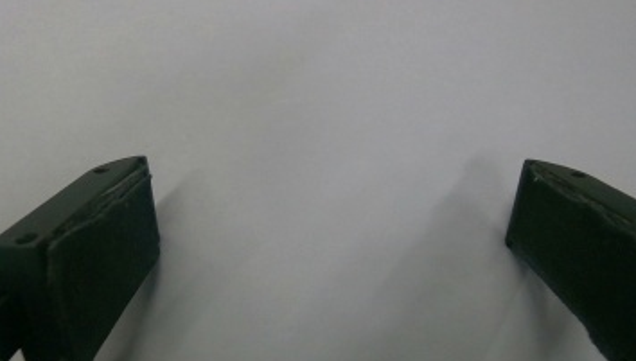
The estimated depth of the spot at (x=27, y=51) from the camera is 13.6 cm.
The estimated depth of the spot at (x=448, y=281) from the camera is 11.5 cm.
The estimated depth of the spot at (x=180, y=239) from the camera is 11.5 cm.
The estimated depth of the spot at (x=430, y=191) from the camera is 12.4 cm.
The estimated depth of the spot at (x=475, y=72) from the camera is 14.2 cm.
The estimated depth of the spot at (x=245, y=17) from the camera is 14.6 cm.
